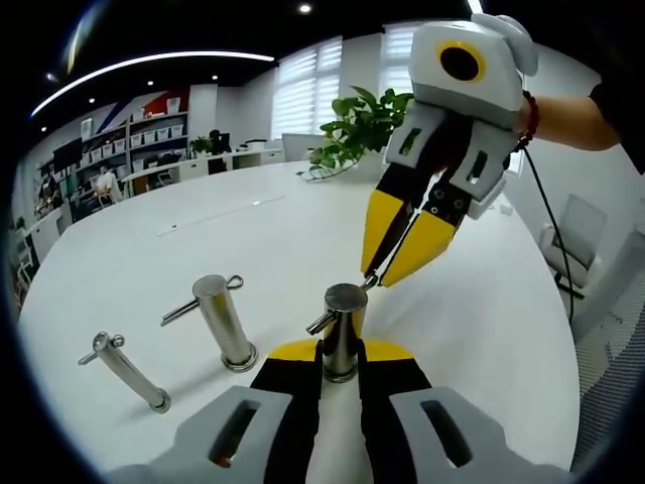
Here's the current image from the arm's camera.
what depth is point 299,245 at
Approximately 27.2 cm
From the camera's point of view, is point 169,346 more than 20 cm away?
No
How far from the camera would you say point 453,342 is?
Approximately 14.1 cm
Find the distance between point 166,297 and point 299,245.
Approximately 17.5 cm
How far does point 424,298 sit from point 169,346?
Approximately 23.1 cm
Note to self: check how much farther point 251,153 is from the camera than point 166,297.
Approximately 277.0 cm
